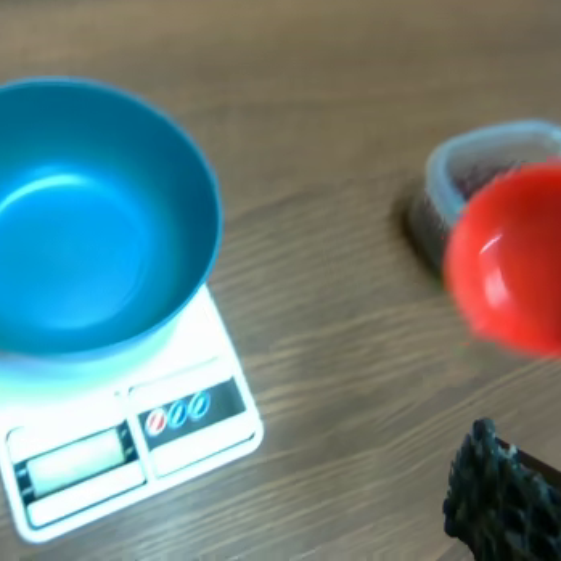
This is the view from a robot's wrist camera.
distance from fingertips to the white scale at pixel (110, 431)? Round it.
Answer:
About 0.23 m straight-line.
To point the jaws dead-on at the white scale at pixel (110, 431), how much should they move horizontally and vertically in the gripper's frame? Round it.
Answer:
Shift 0.06 m left and 0.15 m down.
